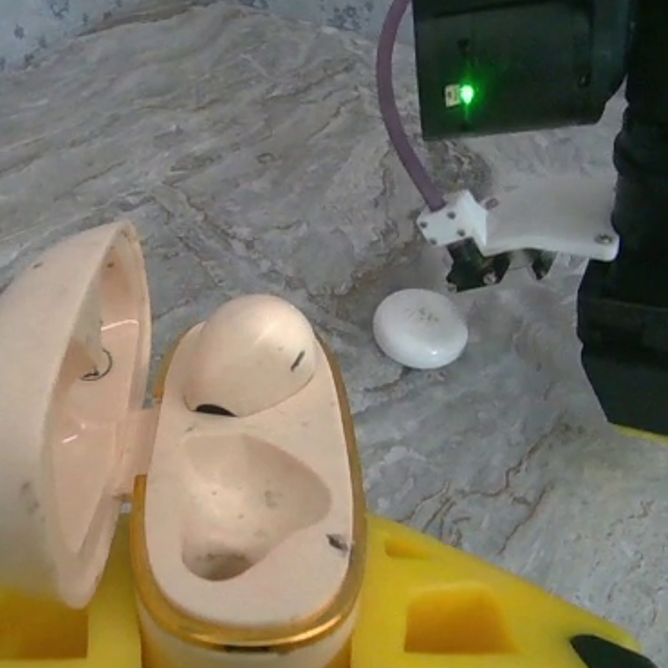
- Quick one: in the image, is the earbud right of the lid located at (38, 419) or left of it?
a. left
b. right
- b.
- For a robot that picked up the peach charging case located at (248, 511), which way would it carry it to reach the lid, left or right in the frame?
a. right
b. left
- b.
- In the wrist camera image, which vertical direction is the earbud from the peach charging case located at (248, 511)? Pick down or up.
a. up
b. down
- a.
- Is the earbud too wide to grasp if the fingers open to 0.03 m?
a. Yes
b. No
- b.
